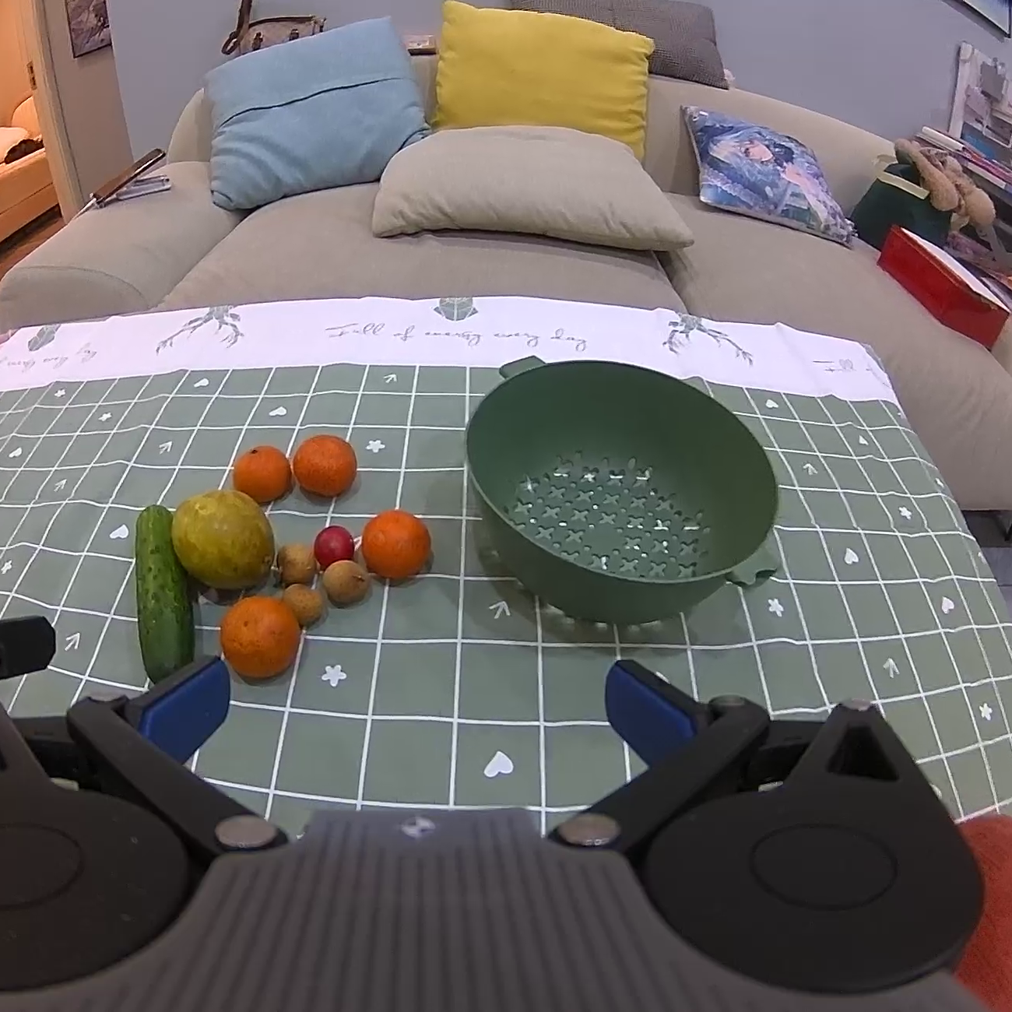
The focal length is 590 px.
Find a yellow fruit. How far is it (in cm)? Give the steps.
Pixel: (223, 532)
Edge pixels: (210, 491), (235, 589)
Size in the image = √((235 − 210)² + (589 − 491)²) = 101 px
Real size ≈ 6.1 cm
Distance = focal length × real size ÷ size in the image = 590 × 6.1 ÷ 101 = 35.6 cm
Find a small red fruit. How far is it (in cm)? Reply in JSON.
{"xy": [335, 546], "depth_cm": 36.6}
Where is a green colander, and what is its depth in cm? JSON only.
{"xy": [624, 493], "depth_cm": 41.0}
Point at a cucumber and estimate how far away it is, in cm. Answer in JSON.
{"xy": [166, 616], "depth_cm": 31.6}
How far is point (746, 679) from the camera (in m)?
0.305
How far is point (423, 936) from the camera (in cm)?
4.1
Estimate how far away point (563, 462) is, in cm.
42.5
